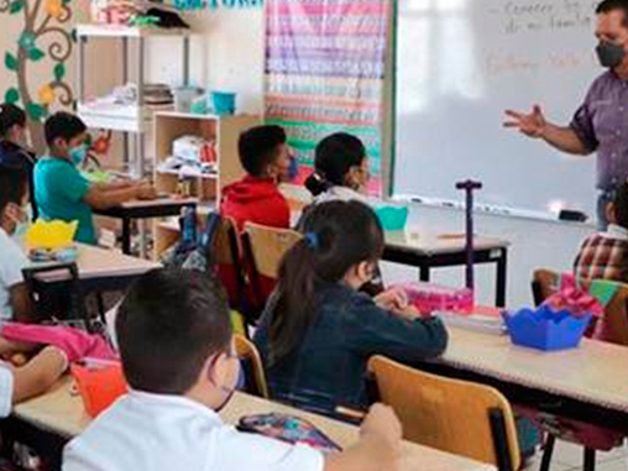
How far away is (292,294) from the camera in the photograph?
3.15 meters

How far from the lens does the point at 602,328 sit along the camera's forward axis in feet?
12.7

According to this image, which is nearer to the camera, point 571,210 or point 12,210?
point 12,210

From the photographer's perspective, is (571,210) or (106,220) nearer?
(571,210)

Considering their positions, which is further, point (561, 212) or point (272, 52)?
point (272, 52)

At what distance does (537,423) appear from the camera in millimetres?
3753

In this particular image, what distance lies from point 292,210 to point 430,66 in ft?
3.54

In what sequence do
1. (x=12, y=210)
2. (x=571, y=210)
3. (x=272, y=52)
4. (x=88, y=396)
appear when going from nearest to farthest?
(x=88, y=396), (x=12, y=210), (x=571, y=210), (x=272, y=52)

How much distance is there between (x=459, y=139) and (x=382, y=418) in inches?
184

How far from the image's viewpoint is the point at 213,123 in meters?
8.26

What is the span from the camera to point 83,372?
2641mm

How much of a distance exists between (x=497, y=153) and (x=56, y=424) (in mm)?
4359

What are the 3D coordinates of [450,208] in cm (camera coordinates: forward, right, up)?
(697, 67, 13)

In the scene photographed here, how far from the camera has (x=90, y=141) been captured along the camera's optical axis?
8897 millimetres

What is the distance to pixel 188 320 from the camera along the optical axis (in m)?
2.10

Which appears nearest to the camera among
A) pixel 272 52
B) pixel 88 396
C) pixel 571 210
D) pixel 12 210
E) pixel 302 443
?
pixel 302 443

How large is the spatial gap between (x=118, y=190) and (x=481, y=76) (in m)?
1.79

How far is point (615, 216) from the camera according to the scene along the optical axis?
4.17 m

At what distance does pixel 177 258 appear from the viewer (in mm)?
4512

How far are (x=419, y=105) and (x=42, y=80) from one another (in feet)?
10.3

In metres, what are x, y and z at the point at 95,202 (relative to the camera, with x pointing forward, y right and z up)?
(6.34, -0.98, 0.15)

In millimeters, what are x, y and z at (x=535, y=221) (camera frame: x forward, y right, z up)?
(6469, 1016, 62)

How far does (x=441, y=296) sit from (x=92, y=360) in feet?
3.70
